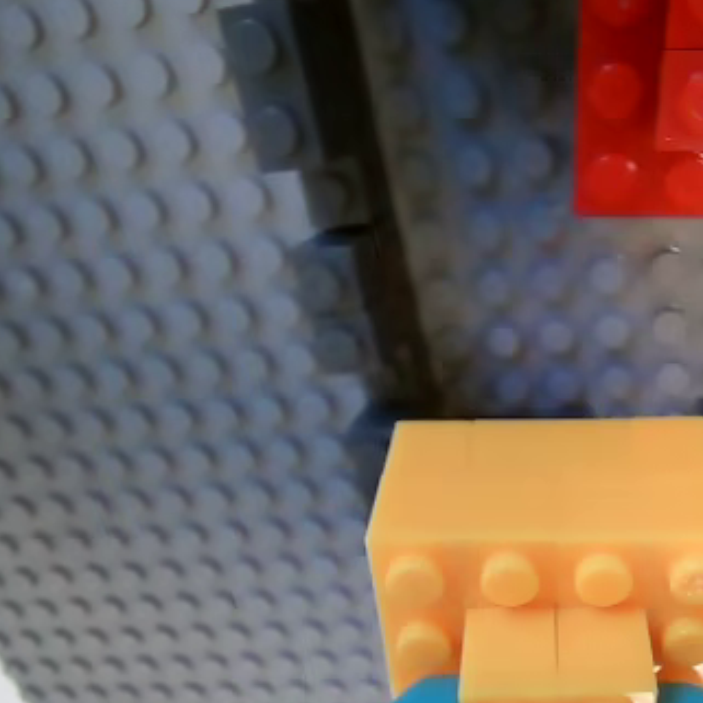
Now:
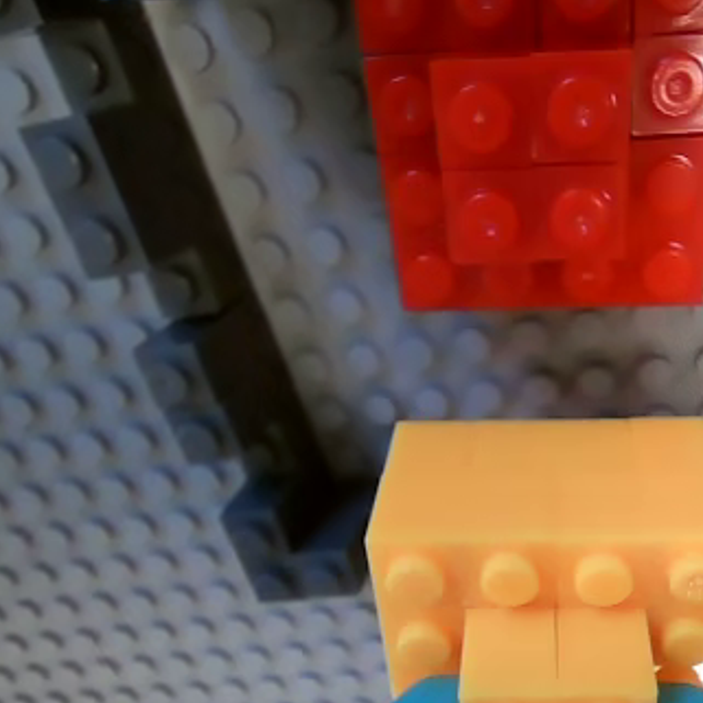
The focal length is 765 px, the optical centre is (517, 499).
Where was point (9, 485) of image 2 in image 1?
[117, 405]
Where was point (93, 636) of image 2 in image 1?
[176, 568]
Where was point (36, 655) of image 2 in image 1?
[115, 587]
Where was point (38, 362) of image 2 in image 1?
[167, 276]
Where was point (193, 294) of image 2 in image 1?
[348, 203]
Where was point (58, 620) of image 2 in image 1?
[143, 551]
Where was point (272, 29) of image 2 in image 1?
out of view
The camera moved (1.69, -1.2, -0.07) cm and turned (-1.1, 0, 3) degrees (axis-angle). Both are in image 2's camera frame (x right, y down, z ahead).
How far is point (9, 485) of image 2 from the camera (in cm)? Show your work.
In image 1: (117, 405)
Lens distortion: small
Without the rotation = (117, 405) rotated by (1.1, 0, -3) degrees = (111, 411)
Parallax in x = 111 - 9 = 102 px
Pixels from centre = 111 - 517 = -406 px
Depth = (focal length × move right - pixels from centre × move ahead) / parallax = (765 × 1.69 - (-406) × (-0.07)) / 102 = (1292.85 - 28.42) / 102 = 1264.43 / 102 = 12.4 cm
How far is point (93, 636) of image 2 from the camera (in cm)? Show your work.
In image 1: (176, 568)
Lens distortion: small
Without the rotation = (176, 568) rotated by (1.1, 0, -3) degrees = (180, 571)
Parallax in x = 180 - 93 = 87 px
Pixels from centre = 180 - 517 = -337 px
Depth = (focal length × move right - pixels from centre × move ahead) / parallax = (765 × 1.69 - (-337) × (-0.07)) / 87 = (1292.85 - 23.59) / 87 = 1269.26 / 87 = 14.6 cm
